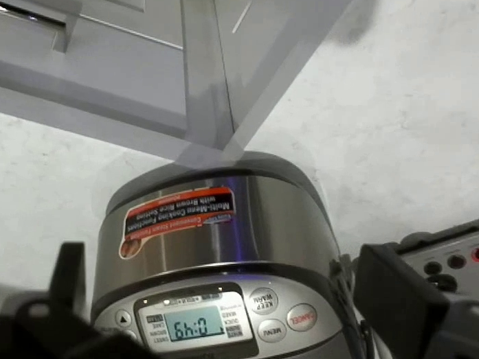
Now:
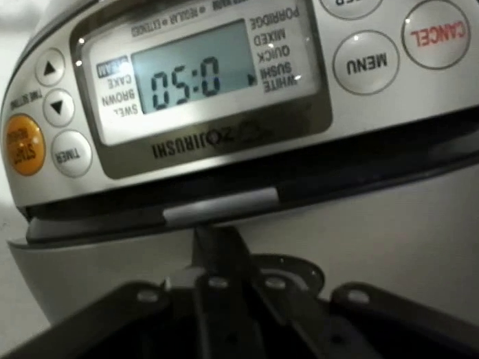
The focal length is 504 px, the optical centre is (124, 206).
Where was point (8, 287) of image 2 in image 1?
hidden
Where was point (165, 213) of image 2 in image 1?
out of view
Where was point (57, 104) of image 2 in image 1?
[128, 335]
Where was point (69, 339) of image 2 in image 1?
on the gripper
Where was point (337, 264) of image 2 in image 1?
out of view
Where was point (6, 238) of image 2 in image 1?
hidden
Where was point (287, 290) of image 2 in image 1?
on the gripper
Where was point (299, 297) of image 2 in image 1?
on the gripper
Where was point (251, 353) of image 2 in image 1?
on the gripper
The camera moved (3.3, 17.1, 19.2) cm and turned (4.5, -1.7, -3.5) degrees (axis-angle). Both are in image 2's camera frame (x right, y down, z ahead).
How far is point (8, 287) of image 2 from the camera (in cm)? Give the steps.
Match in image 1: hidden, so can't triangulate
Estimated depth ≈ 56.3 cm
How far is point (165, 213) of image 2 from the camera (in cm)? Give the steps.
Match in image 1: out of view, so can't triangulate
Estimated depth ≈ 18.4 cm
